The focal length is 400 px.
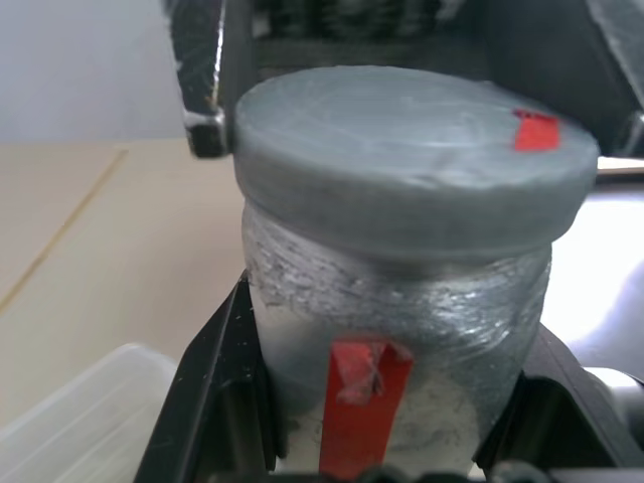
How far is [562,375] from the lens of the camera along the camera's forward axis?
0.060 meters

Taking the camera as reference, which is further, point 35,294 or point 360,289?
point 35,294

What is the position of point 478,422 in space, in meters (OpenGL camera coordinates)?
(0.024, -0.028, -0.061)

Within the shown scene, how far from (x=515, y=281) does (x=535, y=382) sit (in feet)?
0.062

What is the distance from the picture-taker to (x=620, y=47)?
54 millimetres

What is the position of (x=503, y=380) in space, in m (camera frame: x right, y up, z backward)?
(0.027, -0.020, -0.058)

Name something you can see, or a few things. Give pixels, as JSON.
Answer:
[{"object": "jar", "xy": [392, 343]}]

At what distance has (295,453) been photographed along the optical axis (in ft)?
0.219

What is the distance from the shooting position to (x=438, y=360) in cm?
5.3

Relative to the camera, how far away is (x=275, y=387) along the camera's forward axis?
6.3 cm

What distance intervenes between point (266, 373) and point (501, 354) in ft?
0.116

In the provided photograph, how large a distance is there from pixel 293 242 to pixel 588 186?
1.59 inches

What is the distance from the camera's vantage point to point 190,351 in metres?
0.064

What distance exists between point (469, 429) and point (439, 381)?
0.53 inches

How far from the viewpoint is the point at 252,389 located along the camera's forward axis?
0.195 ft

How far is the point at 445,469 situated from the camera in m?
0.064

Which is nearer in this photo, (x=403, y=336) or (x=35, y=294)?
(x=403, y=336)
